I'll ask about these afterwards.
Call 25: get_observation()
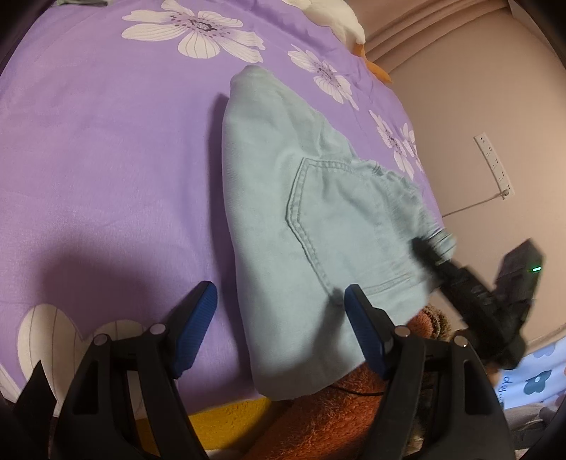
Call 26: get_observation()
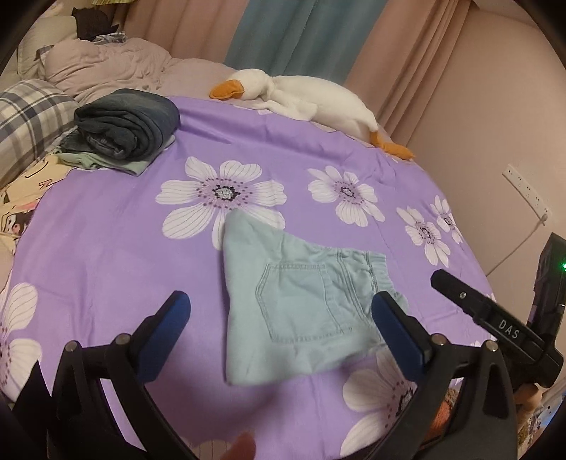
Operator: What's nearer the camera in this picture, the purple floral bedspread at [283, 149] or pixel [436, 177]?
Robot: the purple floral bedspread at [283, 149]
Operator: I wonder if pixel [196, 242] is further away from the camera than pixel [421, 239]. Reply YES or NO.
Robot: NO
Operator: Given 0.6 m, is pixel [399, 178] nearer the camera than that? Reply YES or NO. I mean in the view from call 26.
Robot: NO
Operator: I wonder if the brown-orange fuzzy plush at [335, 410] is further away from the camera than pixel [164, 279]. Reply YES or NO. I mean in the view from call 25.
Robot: YES
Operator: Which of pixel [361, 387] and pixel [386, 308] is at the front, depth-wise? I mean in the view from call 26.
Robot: pixel [386, 308]
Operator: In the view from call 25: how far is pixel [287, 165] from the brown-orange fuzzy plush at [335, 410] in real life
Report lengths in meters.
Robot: 0.256 m
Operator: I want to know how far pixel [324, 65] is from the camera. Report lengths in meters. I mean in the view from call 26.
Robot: 1.043 m
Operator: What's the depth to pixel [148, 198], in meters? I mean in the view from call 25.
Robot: 0.096 m
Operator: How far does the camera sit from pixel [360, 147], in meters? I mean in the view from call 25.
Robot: 0.329 m
